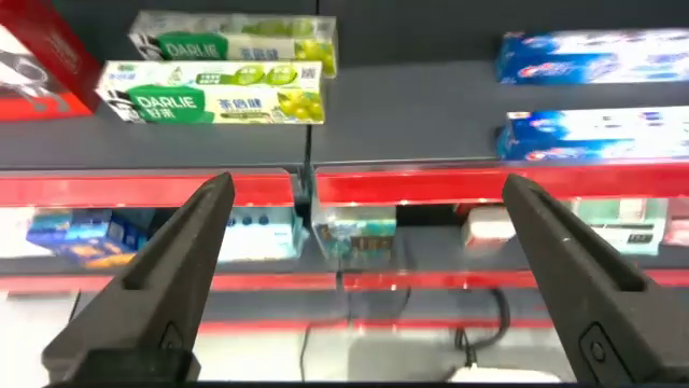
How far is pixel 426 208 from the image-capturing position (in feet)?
2.51

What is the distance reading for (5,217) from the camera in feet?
2.25

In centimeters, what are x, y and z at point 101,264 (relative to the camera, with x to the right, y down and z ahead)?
(-50.0, 13.2, 71.3)

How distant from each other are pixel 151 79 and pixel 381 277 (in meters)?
0.52

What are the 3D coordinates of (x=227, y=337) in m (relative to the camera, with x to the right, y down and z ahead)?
(-0.391, 0.455, 1.158)

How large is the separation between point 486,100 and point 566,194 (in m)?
0.12

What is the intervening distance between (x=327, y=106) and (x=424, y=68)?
11.9cm

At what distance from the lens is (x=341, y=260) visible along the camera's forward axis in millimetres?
710

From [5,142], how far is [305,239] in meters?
0.48

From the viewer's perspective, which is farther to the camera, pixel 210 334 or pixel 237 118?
pixel 210 334

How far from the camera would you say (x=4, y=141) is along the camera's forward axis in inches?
14.60

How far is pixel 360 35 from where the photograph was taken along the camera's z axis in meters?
0.42

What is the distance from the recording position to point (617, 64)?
35.1 cm

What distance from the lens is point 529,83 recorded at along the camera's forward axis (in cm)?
37.3

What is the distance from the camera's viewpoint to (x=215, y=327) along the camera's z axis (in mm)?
1040

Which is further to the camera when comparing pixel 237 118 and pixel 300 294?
pixel 300 294
